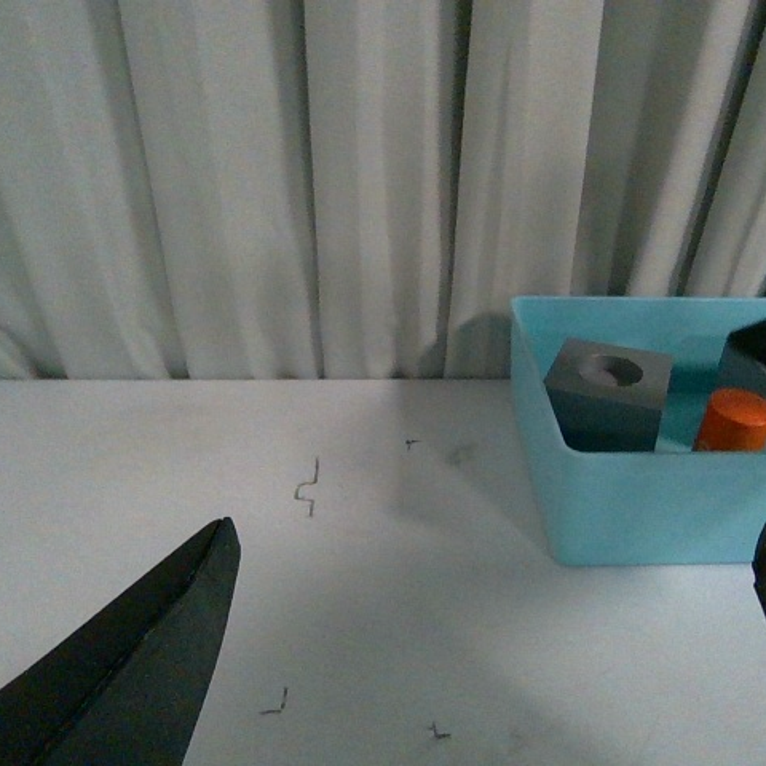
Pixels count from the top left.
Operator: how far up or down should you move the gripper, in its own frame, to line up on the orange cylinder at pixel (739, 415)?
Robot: 17.0cm down
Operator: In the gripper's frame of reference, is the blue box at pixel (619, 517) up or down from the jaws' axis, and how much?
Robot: 20.1cm down
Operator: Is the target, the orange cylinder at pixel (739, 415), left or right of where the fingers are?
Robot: right
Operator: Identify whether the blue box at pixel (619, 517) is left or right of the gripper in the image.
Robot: right
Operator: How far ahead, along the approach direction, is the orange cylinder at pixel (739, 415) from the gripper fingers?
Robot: around 30.4cm
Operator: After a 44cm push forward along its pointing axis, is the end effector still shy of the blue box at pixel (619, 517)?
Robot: no
